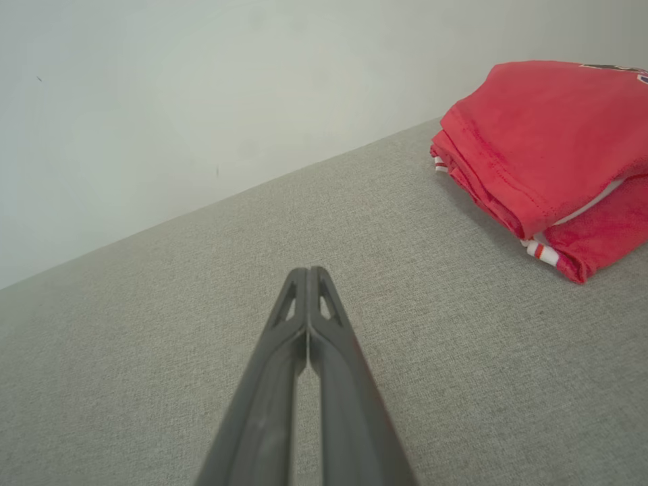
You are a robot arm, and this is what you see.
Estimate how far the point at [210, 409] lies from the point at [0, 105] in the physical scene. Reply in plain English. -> The point at [0, 105] and the point at [210, 409] are 647 mm apart.
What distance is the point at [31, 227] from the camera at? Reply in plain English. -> The z-distance from the camera to the point at [31, 227] is 617 mm.
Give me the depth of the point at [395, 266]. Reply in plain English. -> The point at [395, 266] lies at roughly 235 mm from the camera.
